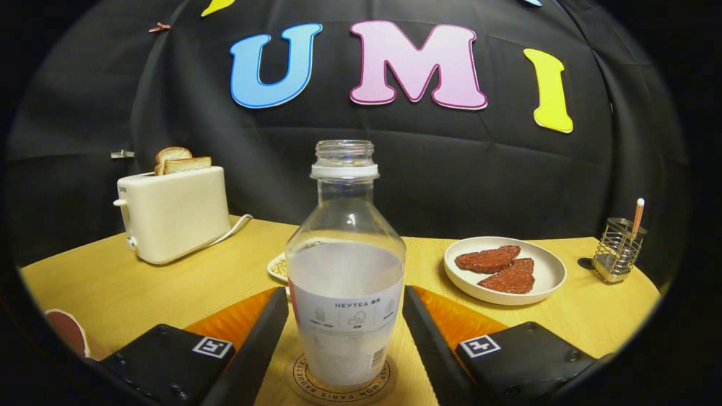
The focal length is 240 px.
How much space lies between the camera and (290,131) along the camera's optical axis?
567 millimetres

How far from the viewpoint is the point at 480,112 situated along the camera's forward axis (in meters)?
0.480

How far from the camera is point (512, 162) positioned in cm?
49.6

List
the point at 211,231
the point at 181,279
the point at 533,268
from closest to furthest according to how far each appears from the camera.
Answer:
the point at 181,279 → the point at 533,268 → the point at 211,231

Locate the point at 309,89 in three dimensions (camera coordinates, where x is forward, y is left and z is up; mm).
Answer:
(532, 130, 331)

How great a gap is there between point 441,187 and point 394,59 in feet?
1.253

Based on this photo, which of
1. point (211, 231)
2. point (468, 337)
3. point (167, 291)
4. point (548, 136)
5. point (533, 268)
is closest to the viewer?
point (468, 337)

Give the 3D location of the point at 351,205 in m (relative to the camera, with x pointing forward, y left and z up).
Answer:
(0.111, 0.004, -0.001)

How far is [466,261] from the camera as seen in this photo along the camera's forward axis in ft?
1.110

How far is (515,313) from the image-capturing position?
0.207 meters

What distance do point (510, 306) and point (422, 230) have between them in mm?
361

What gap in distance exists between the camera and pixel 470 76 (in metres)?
0.459

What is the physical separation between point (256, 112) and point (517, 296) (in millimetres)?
724

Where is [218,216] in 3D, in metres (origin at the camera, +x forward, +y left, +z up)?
(0.408, 0.281, -0.033)

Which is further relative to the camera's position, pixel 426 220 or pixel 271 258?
pixel 426 220

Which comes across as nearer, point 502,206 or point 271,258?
point 271,258

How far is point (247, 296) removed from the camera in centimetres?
24.5

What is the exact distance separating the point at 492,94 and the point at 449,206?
345 millimetres

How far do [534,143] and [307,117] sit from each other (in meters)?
0.597

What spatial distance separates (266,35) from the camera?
503 millimetres

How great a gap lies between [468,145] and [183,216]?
24.24 inches

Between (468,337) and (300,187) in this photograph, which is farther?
(300,187)

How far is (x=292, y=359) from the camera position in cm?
15.1
